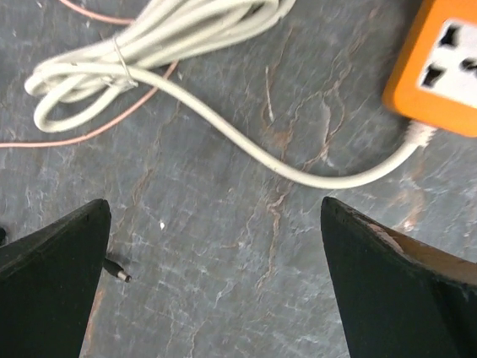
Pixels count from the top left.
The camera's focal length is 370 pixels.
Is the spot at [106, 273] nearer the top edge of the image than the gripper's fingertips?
no
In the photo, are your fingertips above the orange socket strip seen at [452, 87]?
no
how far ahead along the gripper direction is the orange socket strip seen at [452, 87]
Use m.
0.055
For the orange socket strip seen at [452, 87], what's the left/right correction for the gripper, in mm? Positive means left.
-114
